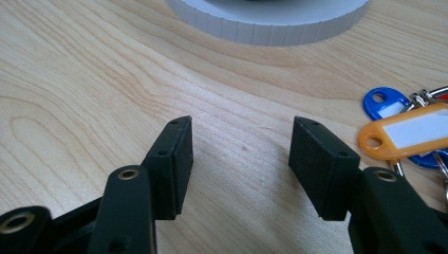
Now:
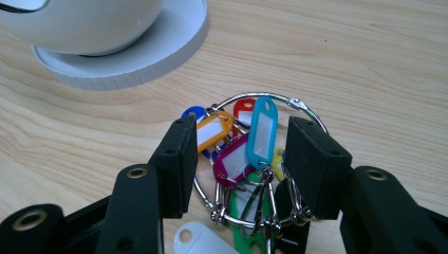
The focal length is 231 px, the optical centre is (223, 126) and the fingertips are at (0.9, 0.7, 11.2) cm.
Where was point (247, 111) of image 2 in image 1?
out of view
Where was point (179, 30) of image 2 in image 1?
out of view
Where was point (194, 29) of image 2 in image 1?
out of view
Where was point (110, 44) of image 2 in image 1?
out of view
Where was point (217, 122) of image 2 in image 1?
[445, 114]
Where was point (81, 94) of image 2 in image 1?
[218, 43]
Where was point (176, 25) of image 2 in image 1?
out of view
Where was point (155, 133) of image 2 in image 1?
[328, 112]
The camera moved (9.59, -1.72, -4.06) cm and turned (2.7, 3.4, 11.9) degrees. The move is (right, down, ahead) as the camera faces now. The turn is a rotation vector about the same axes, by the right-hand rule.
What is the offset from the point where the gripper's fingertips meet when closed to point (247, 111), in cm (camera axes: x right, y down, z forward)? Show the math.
In image 1: out of view, so can't triangulate
Depth ≈ 16.6 cm
Right of the camera = (x - centre x) * depth / focal length = (247 - 223) * 16.6 / 231 = 1.7 cm
Down from the camera = (y - centre y) * depth / focal length = (111 - 126) * 16.6 / 231 = -1.1 cm
Offset = (right, down, depth) - fingertips = (1.7, -1.1, 16.6) - (0.9, 0.7, 11.2) = (0.8, -1.8, 5.4) cm
Between the fingers? no
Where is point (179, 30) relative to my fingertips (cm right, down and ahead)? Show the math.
In image 1: out of view, so can't triangulate
Depth ≈ 20.9 cm
Right of the camera ≈ -4.1 cm
Down from the camera ≈ -8.8 cm
Offset = (right, down, depth) - fingertips = (-4.1, -8.8, 20.9) - (0.9, 0.7, 11.2) = (-5.0, -9.5, 9.7) cm
Between the fingers? no
